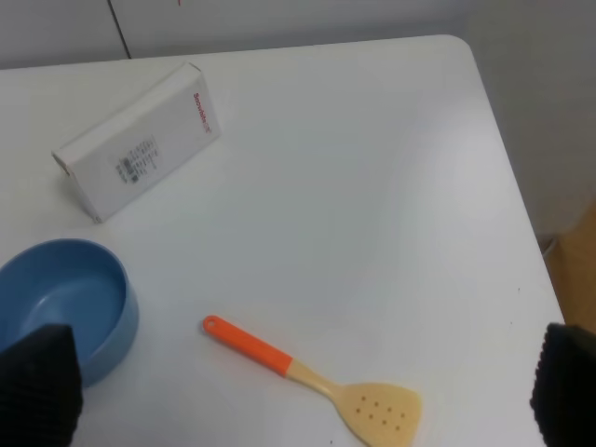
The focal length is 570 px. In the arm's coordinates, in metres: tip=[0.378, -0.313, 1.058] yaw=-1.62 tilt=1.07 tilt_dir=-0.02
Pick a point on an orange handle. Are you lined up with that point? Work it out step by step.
Orange handle: at (256, 348)
Spot straight below the gripper: below the image
Offset right in the image ≈ -0.040 m
Offset up in the image ≈ 0.147 m
Image right, in the arm's axes = (cos(yaw), sin(yaw)) = (cos(-1.62), sin(-1.62)) = (-0.049, -0.999)
Image up, in the arm's axes = (-sin(yaw), cos(yaw)) = (0.999, -0.049)
Move = offset right * image right + offset up * image up = -0.040 * (-0.049, -0.999) + 0.147 * (0.999, -0.049) = (0.149, 0.033) m
New position = tip + move = (0.378, -0.313) + (0.149, 0.033) = (0.527, -0.280) m
Length of the move = sqrt(0.149^2 + 0.033^2) = 0.153 m
Lined up (within 0.02 m)? 0.153 >= 0.02, so no
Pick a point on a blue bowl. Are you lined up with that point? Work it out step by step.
Blue bowl: at (56, 298)
Spot straight below the gripper: below the image
Offset right in the image ≈ -0.209 m
Offset up in the image ≈ 0.201 m
Image right, in the arm's axes = (cos(yaw), sin(yaw)) = (cos(-1.62), sin(-1.62)) = (-0.049, -0.999)
Image up, in the arm's axes = (-sin(yaw), cos(yaw)) = (0.999, -0.049)
Move = offset right * image right + offset up * image up = -0.209 * (-0.049, -0.999) + 0.201 * (0.999, -0.049) = (0.211, 0.199) m
New position = tip + move = (0.378, -0.313) + (0.211, 0.199) = (0.589, -0.114) m
Length of the move = sqrt(0.211^2 + 0.199^2) = 0.290 m
Lined up (within 0.02 m)? 0.290 >= 0.02, so no
